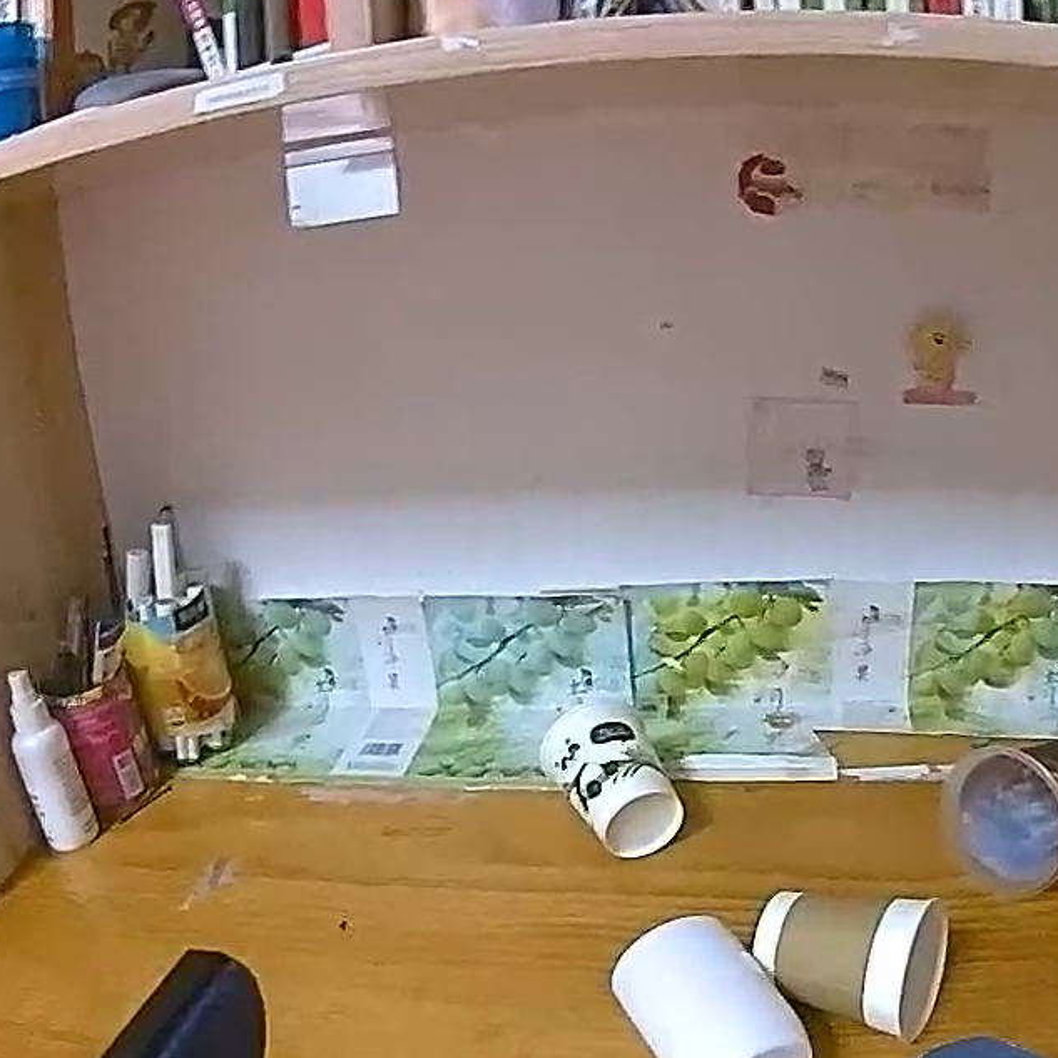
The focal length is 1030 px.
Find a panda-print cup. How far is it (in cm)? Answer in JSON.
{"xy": [612, 779], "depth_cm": 60.6}
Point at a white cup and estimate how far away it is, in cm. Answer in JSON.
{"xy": [711, 1018], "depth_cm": 43.6}
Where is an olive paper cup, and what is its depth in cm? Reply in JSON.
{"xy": [851, 960], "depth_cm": 46.1}
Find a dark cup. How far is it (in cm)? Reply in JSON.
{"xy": [1028, 811], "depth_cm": 56.7}
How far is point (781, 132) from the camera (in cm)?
58.7
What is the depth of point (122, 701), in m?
0.658
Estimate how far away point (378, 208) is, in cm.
62.4
